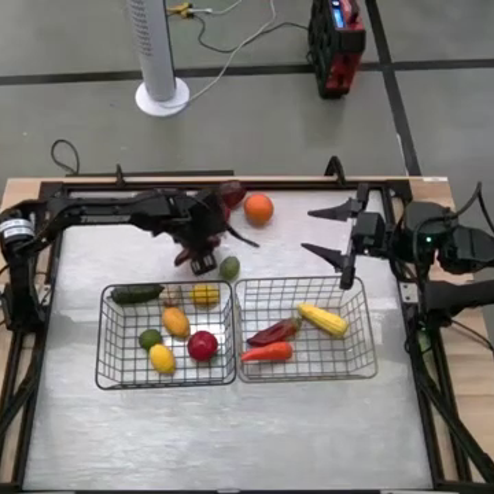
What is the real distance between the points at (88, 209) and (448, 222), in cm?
56.4
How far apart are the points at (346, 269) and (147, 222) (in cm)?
36.0
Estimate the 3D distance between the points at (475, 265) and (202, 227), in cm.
51.2
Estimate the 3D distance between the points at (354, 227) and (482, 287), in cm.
31.9
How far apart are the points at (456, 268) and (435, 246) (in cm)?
5.3
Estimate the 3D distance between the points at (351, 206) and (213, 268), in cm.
33.4
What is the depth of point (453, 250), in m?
0.697
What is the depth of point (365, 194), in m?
0.741
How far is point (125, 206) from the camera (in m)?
0.781
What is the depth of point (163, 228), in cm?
82.9
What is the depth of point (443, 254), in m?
0.676
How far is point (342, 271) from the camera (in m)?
0.718
